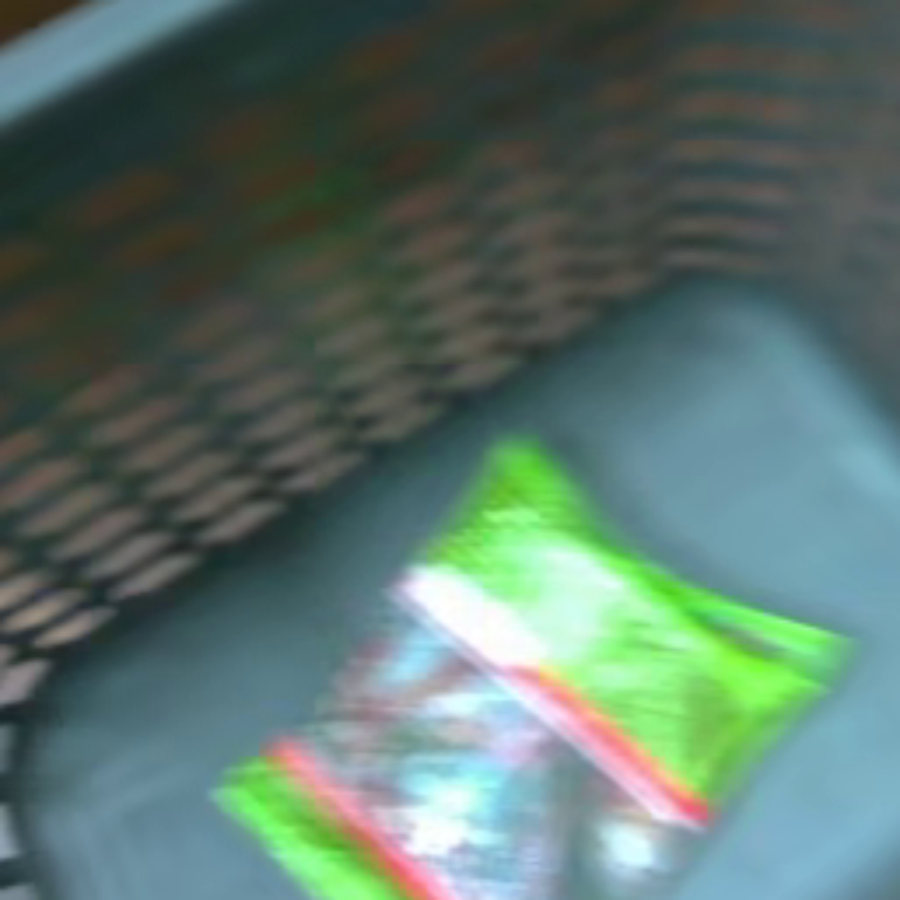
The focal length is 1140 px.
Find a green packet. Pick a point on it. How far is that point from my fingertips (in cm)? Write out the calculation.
Where the fingertips would meet: pixel (531, 727), depth ≈ 9.5 cm
Green packet: pixel (565, 691), depth ≈ 41.0 cm
Forward = object depth - fingertip depth = 41.0 - 9.5 = 31.5 cm
Right of the fingertips ≈ 0.9 cm
Down from the fingertips ≈ 9.9 cm
Distance = sqrt(forward^2 + right^2 + down^2) = sqrt(31.5^2 + 0.9^2 + 9.9^2) = 33.0 cm
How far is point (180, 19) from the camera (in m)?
0.24
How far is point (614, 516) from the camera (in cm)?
44.6
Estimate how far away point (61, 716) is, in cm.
42.0
